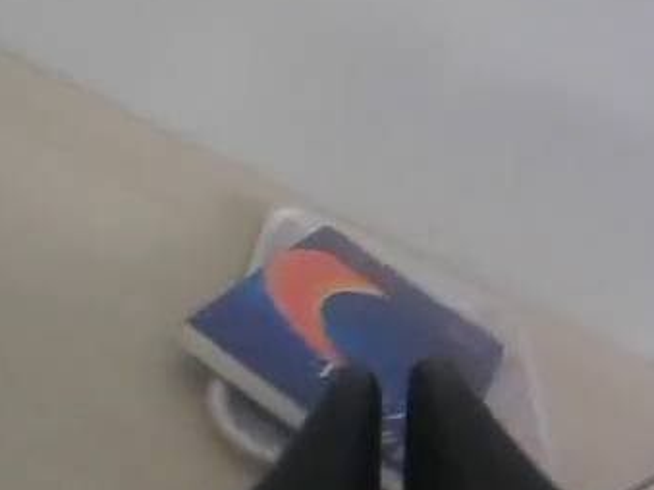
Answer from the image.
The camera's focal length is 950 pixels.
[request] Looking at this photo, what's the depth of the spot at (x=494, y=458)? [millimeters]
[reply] ~90 mm
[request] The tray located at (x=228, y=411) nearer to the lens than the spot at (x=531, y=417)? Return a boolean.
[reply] true
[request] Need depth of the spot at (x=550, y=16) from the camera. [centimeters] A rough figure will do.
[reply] ~61 cm
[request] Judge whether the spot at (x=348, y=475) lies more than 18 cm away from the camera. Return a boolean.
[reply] false
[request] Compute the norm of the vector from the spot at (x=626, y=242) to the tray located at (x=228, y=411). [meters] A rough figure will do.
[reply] ~0.37 m
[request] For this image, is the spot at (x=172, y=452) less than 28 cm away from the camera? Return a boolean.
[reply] false
